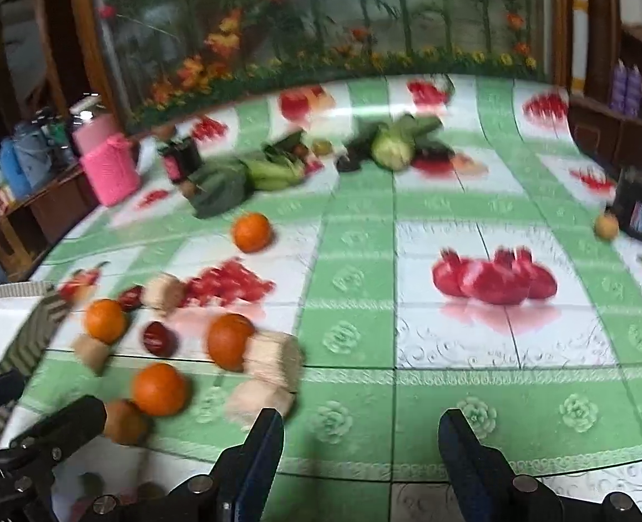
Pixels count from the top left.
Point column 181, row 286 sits 23.7 cm from the camera.
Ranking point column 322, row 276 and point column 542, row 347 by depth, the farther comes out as point column 322, row 276.
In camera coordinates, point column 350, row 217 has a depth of 29.2 cm.
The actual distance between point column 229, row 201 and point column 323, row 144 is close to 15.2 cm.
